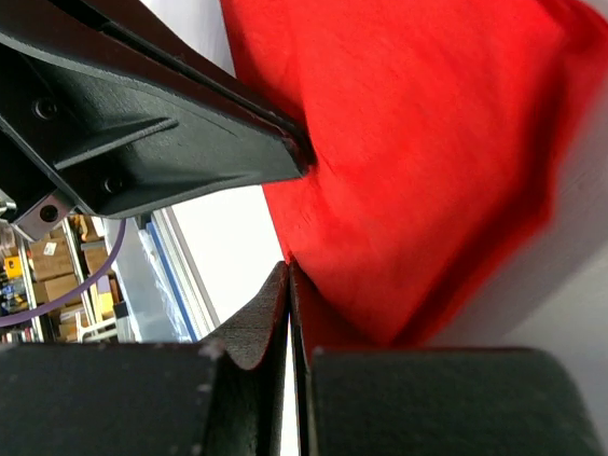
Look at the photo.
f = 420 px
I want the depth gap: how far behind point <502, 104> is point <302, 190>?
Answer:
5.1 centimetres
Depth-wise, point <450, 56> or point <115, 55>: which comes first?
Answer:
Point <450, 56>
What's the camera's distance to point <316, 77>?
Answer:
10.0 centimetres
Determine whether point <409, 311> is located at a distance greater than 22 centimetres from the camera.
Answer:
No
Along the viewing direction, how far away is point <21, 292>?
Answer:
373.1 centimetres
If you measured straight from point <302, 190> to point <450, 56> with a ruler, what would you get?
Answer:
5.6 centimetres
